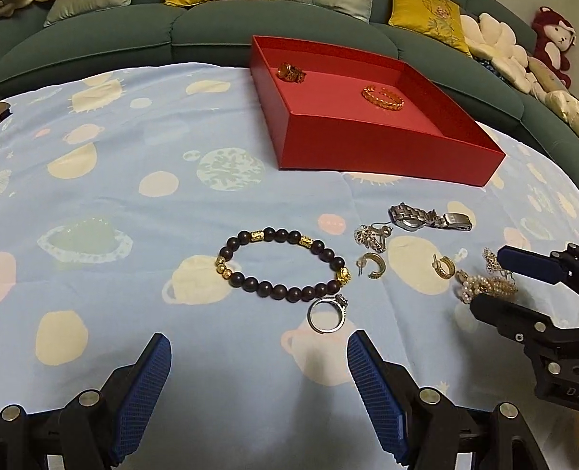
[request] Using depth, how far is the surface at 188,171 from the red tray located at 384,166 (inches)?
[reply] Around 6.2in
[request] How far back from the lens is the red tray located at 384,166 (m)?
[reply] Around 0.239m
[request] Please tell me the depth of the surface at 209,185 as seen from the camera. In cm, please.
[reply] Around 20.5cm
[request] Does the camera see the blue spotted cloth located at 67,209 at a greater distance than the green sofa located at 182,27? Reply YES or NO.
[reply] NO
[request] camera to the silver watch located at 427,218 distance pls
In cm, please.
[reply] Around 22.1cm
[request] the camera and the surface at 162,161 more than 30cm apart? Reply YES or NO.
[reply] NO
